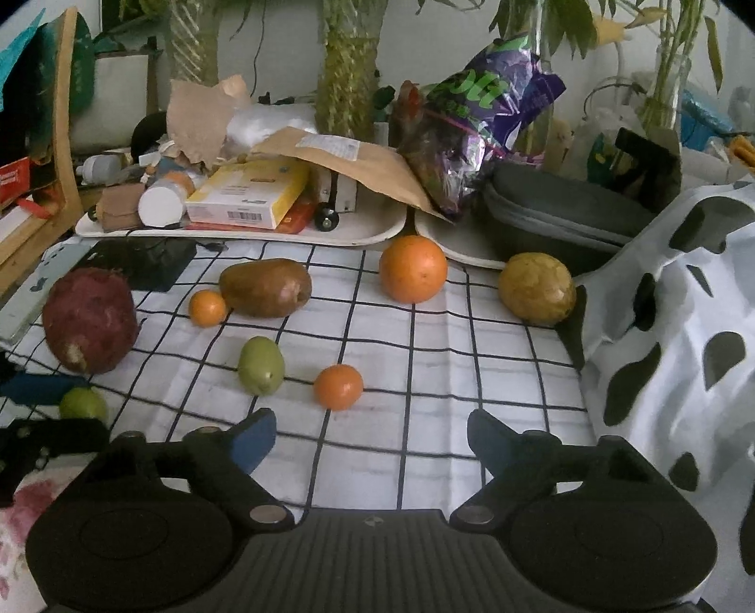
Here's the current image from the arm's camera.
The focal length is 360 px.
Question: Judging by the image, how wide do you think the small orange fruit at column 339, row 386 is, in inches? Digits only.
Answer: 1.2

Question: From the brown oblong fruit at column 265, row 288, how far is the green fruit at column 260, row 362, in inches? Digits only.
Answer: 2.4

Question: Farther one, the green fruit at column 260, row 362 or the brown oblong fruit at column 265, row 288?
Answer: brown oblong fruit

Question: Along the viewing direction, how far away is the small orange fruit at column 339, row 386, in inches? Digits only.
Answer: 7.8

